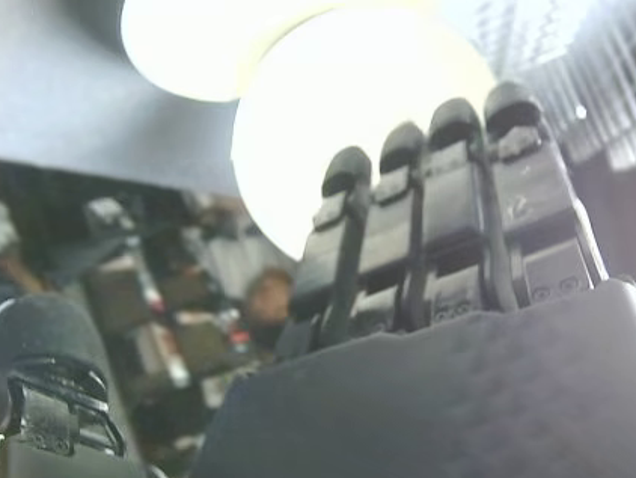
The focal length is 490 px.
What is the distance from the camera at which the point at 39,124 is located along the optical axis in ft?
1.078

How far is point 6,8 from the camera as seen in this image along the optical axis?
0.757ft

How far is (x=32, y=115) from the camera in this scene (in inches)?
12.44

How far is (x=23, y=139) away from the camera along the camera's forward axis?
13.28 inches
